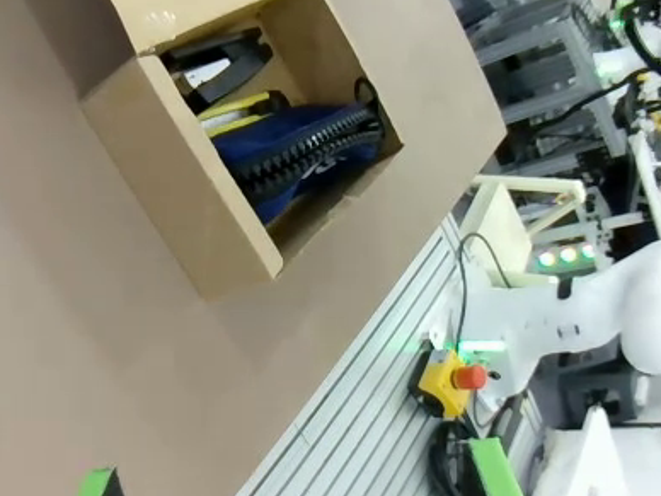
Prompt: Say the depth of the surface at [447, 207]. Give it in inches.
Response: approximately 32.0 inches

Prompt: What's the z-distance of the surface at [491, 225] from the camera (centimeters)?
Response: approximately 137.2 centimeters

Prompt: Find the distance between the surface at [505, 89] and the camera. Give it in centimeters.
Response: approximately 282.1 centimeters

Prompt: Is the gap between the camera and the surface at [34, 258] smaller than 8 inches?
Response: no

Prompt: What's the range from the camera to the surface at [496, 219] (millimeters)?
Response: approximately 1397 millimeters

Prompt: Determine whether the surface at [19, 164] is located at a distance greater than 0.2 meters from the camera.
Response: yes

